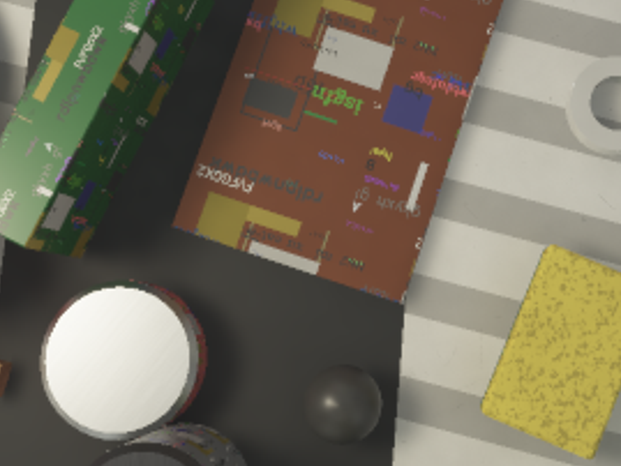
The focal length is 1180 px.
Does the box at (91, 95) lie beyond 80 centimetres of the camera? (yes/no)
No.

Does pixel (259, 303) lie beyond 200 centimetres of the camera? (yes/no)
No.

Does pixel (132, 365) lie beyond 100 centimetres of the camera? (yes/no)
No.

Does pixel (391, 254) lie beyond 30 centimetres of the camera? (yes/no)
Yes.

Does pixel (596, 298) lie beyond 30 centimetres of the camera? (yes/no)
Yes.

